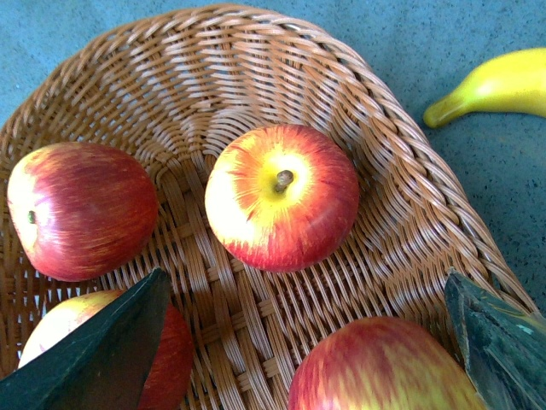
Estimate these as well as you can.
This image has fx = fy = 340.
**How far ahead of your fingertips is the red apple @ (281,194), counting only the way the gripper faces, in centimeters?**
roughly 4.9 centimeters

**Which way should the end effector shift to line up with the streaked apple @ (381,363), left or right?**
right

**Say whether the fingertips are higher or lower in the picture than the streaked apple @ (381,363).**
higher

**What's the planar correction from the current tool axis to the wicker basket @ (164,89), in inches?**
left: 3.4 inches, up: 0.9 inches

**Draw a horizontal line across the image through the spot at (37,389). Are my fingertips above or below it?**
above

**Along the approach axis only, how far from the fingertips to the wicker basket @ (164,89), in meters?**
roughly 0.176 meters

